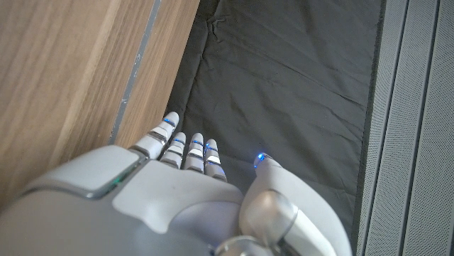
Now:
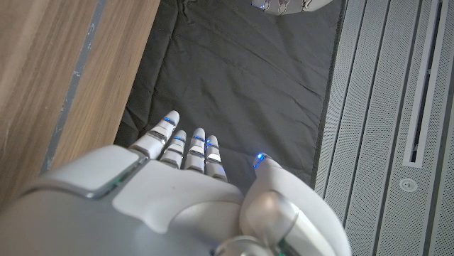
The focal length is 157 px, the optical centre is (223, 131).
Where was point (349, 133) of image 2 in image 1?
[398, 145]
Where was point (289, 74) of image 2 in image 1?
[323, 83]
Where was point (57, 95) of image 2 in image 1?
[109, 123]
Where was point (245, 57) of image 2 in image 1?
[274, 69]
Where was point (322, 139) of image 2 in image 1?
[367, 154]
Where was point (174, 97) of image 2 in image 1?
[204, 113]
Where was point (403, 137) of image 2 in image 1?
out of view
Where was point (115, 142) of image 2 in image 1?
hidden
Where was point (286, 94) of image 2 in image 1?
[322, 105]
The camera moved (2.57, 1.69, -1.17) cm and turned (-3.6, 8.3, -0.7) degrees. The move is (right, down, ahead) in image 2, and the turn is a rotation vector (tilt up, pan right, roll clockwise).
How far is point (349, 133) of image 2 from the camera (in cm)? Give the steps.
In image 1: (398, 145)
Lens distortion: small
Corrected for the turn = (398, 145) rotated by (3.6, -8.3, 0.7) degrees = (353, 136)
Disparity in x = 353 - 349 = 4 px, too small to triangulate
Depth: about 129.0 cm
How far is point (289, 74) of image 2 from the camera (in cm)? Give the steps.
In image 1: (323, 83)
Lens distortion: small
Corrected for the turn = (323, 83) rotated by (3.6, -8.3, 0.7) degrees = (296, 77)
Disparity in x = 296 - 289 = 7 px, too small to triangulate
Depth: about 69.9 cm
